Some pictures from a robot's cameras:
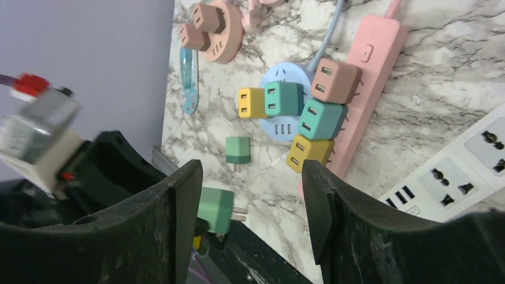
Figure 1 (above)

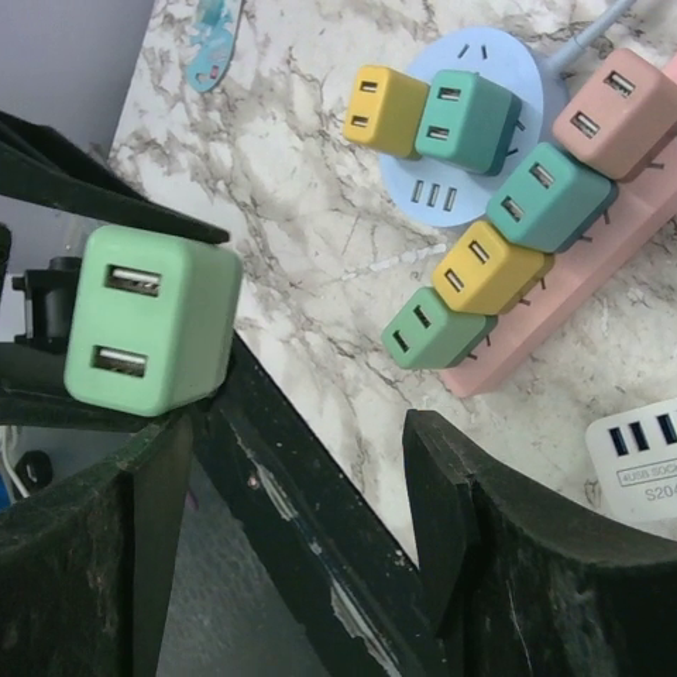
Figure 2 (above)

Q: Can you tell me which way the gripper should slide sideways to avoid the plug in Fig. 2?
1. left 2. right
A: 2
